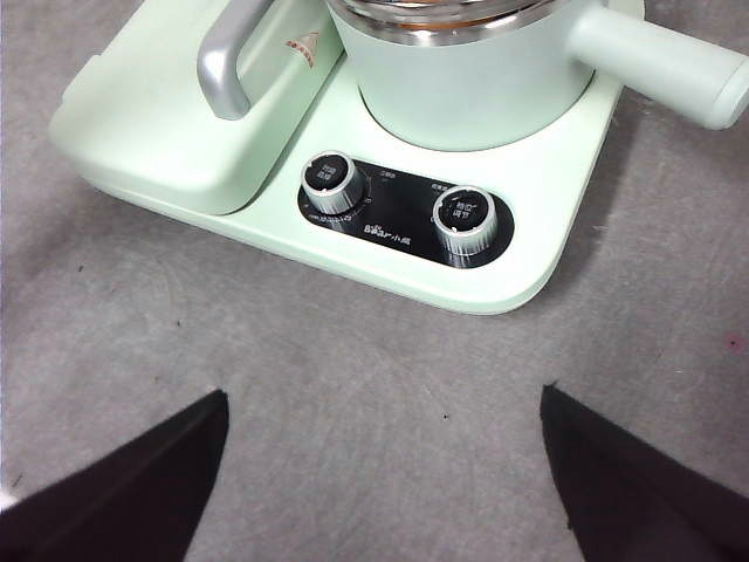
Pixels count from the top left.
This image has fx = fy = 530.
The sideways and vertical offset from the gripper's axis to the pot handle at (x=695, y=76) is 5.3 inches to the right and 2.8 inches up.
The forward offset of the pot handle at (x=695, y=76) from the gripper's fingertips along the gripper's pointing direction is 5.7 inches.
